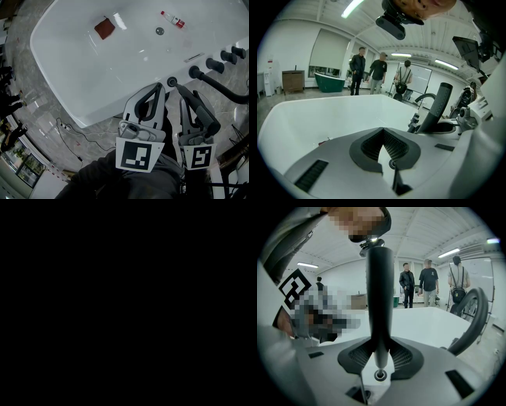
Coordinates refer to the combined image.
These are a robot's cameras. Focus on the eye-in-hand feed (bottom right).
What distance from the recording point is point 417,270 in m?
2.805

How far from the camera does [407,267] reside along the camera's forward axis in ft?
5.253

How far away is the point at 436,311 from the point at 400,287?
2.603 m

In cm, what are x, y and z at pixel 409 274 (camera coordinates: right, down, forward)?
(89.0, -109.0, 172.6)

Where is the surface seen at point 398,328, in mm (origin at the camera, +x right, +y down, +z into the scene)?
(219, 296, 740)

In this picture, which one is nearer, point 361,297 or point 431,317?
point 431,317

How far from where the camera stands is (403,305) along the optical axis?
9.543 ft

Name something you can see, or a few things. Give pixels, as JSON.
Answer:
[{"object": "holder", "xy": [380, 375]}]

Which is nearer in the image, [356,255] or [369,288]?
[369,288]

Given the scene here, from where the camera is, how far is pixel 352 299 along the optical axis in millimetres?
2532

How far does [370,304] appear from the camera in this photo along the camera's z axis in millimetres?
70

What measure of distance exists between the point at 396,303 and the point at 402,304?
2.139ft

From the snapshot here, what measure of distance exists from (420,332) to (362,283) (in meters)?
3.092

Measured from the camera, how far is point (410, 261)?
253.8 cm

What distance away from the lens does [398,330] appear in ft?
2.430

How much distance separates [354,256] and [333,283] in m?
1.909

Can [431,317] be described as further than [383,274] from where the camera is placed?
Yes

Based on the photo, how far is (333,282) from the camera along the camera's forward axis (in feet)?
8.720
